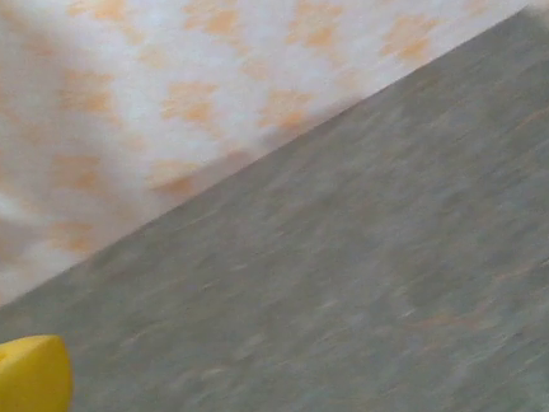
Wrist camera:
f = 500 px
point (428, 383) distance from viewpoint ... 30.2 centimetres.
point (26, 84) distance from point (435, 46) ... 39.2 centimetres.
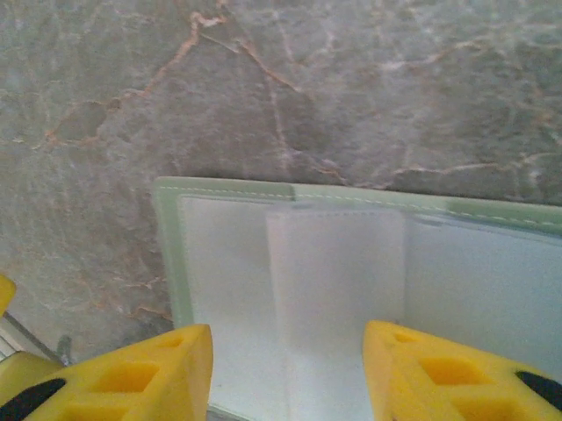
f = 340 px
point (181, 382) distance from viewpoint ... 6.9 centimetres.
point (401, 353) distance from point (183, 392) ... 4.6 centimetres.
